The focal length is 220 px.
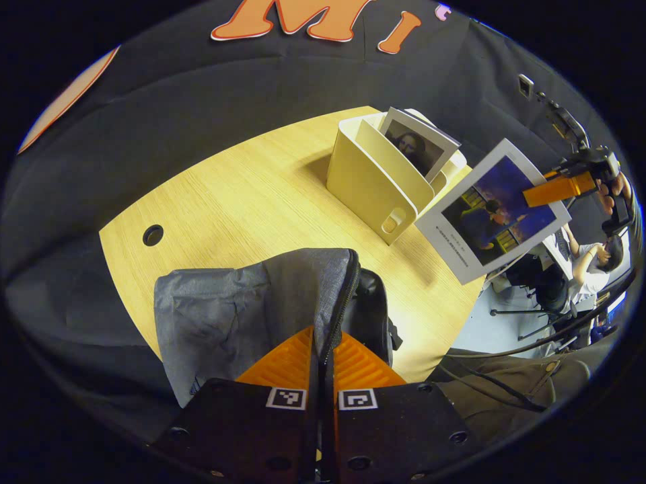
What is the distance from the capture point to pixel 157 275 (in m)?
0.345

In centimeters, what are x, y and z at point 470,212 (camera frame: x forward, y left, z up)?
(29.2, -24.2, 5.7)

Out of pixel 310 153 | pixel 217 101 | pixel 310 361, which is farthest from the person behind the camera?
pixel 310 153

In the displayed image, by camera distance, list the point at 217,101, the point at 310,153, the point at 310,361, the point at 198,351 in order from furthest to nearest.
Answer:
the point at 310,153 → the point at 217,101 → the point at 198,351 → the point at 310,361

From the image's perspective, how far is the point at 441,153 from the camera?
345 mm

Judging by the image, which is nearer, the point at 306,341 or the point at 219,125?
the point at 306,341

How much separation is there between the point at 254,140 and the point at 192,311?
565mm

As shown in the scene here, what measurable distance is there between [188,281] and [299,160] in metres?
0.448

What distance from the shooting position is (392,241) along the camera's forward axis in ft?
1.509

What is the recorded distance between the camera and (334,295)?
0.133 m

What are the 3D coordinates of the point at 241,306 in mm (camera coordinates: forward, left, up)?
(329, 136, -122)

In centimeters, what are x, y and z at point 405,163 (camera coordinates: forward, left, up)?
(38.9, -16.8, 18.3)

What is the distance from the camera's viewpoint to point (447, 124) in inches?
32.18

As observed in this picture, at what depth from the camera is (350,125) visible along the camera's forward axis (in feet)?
1.258

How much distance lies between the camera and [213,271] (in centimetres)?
34.8

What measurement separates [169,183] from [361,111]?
82.5 centimetres

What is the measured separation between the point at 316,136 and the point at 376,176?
0.381m

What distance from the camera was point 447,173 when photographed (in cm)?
49.7

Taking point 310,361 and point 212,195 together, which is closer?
point 310,361

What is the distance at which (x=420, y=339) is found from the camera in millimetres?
385

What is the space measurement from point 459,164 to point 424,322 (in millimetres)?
475

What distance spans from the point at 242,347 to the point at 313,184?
1.452 ft

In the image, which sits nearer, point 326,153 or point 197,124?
point 197,124
